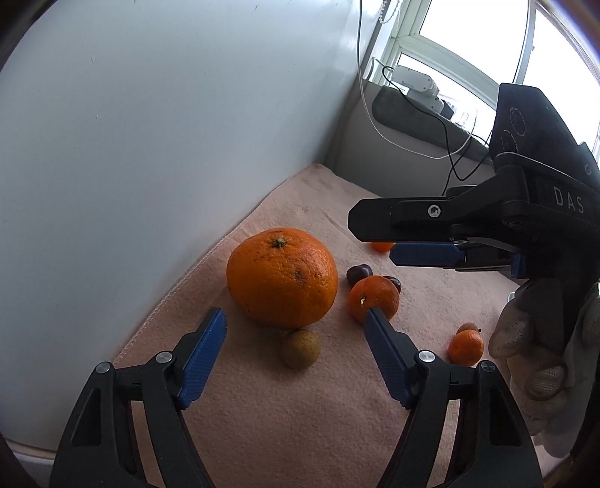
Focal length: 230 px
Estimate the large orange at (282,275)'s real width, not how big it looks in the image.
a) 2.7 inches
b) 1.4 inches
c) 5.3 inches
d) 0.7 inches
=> a)
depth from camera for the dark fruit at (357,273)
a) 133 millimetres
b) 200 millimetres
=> b)
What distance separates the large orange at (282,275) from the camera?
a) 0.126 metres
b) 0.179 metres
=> a)
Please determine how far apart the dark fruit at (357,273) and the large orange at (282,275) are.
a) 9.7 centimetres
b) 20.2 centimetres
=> a)
